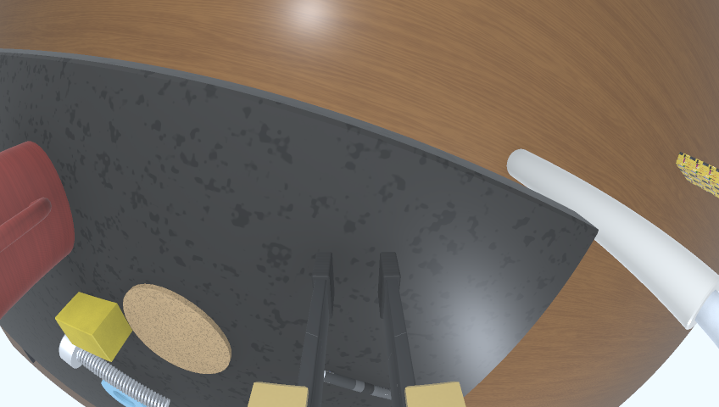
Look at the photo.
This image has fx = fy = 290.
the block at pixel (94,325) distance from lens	13 centimeters
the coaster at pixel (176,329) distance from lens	15 centimeters
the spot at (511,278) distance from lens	14 centimeters
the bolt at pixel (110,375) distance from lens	16 centimeters
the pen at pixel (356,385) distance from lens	17 centimeters
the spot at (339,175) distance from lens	12 centimeters
